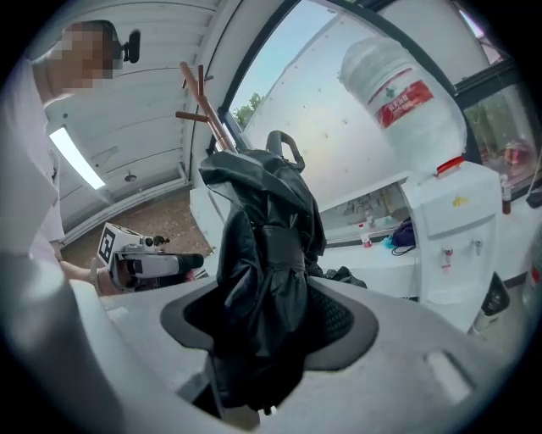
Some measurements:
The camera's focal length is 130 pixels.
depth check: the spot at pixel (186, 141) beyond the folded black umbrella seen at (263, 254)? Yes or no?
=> Yes.
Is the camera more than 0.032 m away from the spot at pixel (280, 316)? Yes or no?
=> Yes.
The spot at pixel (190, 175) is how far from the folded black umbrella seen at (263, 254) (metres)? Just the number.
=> 3.29
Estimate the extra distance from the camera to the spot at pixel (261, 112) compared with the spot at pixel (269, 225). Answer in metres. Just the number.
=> 1.06
